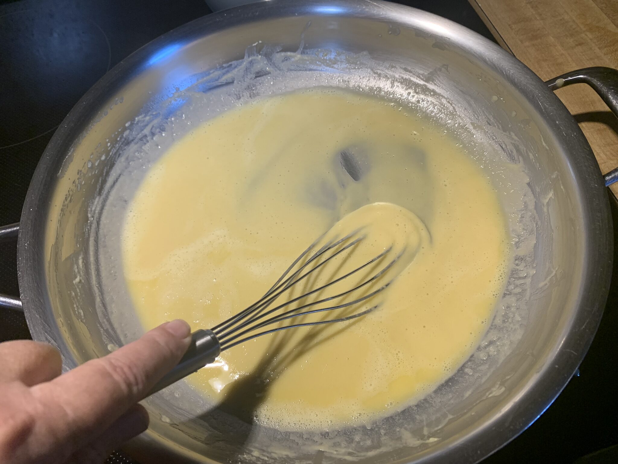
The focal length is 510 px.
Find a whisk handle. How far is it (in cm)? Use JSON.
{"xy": [192, 358], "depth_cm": 21.8}
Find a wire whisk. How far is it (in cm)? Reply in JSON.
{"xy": [301, 303], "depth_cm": 31.6}
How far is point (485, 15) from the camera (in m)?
0.410
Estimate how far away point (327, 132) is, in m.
0.381
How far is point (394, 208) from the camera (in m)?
0.345
